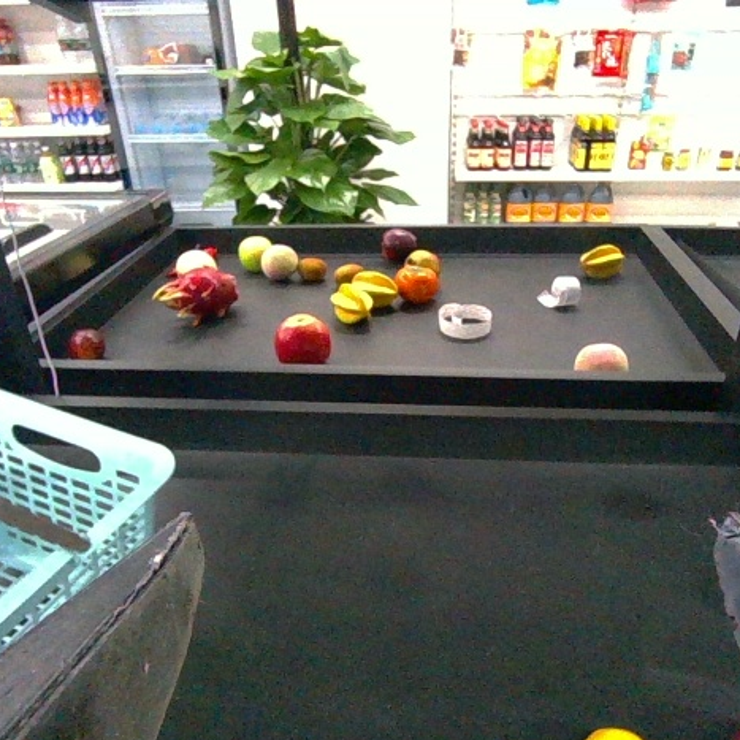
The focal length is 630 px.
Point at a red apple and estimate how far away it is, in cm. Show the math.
Position in the image: (303, 341)
Edges: (274, 339), (330, 339)
Span in the image = 330 − 274 = 56 px
Physical span ≈ 9.0 cm
Depth = focal length × physical span / span in the image = 630 × 9.0 / 56 = 101.2 cm
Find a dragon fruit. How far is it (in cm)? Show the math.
Position in the image: (200, 293)
Edges: (168, 307), (235, 283)
Span in the image = √((235 − 168)² + (307 − 283)²) = 71 px
Physical span ≈ 13.3 cm
Depth = focal length × physical span / span in the image = 630 × 13.3 / 71 = 118.0 cm
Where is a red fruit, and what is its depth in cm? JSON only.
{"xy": [84, 341], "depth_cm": 103.7}
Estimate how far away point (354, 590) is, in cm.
65.7
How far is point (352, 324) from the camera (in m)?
1.196
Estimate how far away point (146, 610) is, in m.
0.081
